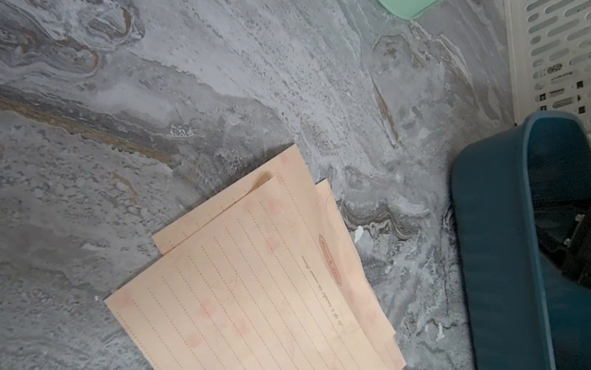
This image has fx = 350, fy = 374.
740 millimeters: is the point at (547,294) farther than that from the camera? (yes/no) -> No.
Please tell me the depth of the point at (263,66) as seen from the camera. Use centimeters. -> About 21.9 centimeters.
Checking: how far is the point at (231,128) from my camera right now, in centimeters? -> About 19.9 centimeters.
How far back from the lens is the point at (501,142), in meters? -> About 0.275 meters.
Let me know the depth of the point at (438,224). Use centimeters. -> About 30.0 centimeters.
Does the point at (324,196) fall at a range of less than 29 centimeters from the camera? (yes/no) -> Yes.
